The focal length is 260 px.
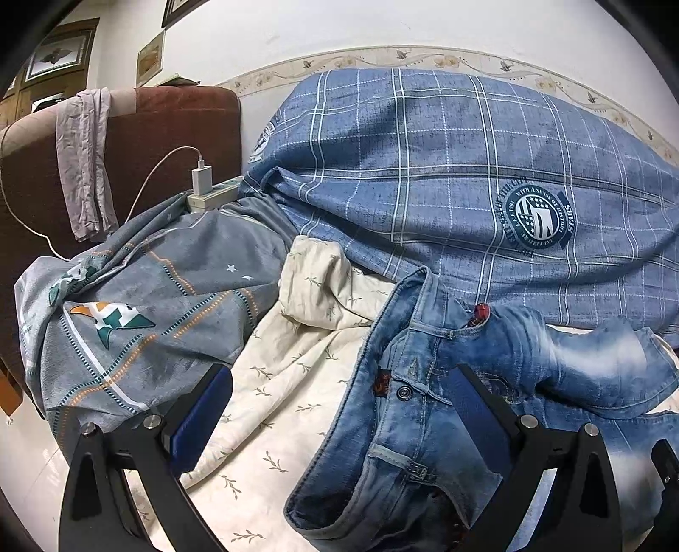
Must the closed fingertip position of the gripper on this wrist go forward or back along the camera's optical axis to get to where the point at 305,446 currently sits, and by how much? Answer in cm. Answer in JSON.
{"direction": "forward", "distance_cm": 7.4}

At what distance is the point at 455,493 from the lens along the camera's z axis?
0.467 ft

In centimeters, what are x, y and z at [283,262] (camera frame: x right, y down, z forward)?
(-8.4, -4.5, 39.1)

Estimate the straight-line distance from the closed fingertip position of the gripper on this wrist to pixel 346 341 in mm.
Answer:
194

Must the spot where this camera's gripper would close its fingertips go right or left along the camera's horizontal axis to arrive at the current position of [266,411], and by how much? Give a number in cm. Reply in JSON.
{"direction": "left", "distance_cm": 6.9}

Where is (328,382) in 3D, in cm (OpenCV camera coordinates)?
(-1.1, 9.8, 27.1)

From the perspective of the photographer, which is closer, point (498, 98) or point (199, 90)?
point (498, 98)

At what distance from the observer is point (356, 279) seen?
40.8cm

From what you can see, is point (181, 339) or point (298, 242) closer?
point (181, 339)

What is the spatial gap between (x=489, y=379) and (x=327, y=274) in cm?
23.3

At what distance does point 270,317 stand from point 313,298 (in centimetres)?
5.8

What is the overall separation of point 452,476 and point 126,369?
0.30 meters

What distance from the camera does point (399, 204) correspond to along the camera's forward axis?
38.2cm

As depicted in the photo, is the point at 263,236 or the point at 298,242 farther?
the point at 263,236

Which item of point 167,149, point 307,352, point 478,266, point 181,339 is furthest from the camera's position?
point 167,149

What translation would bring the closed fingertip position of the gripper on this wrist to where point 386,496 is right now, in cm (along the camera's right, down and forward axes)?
(3.6, 11.7, 1.7)

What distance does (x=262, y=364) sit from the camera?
0.27m

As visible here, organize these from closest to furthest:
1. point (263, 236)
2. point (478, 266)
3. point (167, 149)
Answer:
1. point (478, 266)
2. point (263, 236)
3. point (167, 149)

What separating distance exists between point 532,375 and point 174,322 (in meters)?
0.36

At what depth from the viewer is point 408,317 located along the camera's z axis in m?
0.32

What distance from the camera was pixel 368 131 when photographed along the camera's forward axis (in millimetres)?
383

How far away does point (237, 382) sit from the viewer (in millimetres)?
249

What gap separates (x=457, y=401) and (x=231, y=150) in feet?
3.07

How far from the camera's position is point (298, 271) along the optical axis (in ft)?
1.07

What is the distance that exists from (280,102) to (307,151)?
485mm

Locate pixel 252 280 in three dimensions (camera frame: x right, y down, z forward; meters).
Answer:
(-0.116, -0.016, 0.339)

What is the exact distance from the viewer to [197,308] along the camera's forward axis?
254 mm
